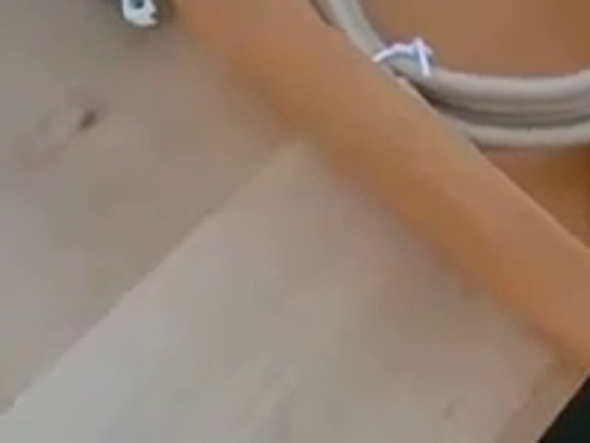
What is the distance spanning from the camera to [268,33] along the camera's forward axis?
23.9 cm

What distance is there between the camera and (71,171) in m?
0.257

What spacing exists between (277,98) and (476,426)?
0.101 meters

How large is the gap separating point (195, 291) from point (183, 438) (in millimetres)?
36

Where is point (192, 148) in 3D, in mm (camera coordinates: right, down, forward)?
(-25, -19, 262)

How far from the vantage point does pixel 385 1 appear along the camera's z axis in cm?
27.8

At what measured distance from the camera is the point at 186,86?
0.268 metres

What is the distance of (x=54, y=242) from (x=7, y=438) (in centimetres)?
4.7

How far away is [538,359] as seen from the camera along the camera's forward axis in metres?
0.246

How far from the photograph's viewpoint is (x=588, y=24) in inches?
11.19

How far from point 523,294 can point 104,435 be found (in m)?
0.105

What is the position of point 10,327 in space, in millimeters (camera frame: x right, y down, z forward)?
(-63, 25, 243)

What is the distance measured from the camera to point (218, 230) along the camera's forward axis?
0.254 meters

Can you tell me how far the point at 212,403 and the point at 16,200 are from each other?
0.226 ft

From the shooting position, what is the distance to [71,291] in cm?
24.7

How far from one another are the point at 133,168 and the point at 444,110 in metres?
0.080

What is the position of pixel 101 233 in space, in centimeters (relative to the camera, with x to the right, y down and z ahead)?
(-4.5, 0.3, 25.2)

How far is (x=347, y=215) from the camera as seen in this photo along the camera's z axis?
0.258 m
